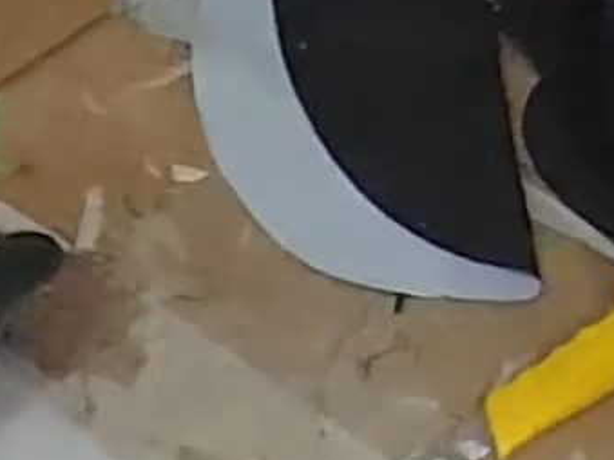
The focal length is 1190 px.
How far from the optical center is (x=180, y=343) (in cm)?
64.1

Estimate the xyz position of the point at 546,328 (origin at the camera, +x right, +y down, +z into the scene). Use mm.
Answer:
(125, 51, 626)

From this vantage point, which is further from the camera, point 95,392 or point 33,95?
point 33,95

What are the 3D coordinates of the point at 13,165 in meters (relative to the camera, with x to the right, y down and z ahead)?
(-0.181, -0.040, 0.729)

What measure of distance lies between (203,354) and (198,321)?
0.021 meters

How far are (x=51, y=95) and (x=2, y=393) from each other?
8.06 inches

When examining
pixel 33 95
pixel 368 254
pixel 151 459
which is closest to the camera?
pixel 151 459

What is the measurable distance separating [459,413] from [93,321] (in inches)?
7.99

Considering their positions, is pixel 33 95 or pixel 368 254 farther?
pixel 33 95

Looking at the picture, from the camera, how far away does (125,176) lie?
710mm

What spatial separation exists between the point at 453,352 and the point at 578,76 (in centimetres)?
21.2

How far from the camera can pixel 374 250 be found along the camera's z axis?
2.201 feet

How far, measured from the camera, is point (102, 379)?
0.629 m

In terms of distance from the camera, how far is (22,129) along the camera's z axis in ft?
2.397

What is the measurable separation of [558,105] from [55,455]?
0.372m

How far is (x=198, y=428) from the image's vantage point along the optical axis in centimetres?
61.2

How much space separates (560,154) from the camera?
74.4cm

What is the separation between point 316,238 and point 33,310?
0.532 feet

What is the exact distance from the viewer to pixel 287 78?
762 millimetres

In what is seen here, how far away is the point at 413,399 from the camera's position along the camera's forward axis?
61.7cm

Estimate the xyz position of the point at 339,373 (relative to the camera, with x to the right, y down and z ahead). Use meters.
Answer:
(0.017, 0.075, 0.628)

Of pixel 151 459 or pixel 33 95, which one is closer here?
pixel 151 459

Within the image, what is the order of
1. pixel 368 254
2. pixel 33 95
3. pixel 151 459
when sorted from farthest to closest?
pixel 33 95 → pixel 368 254 → pixel 151 459
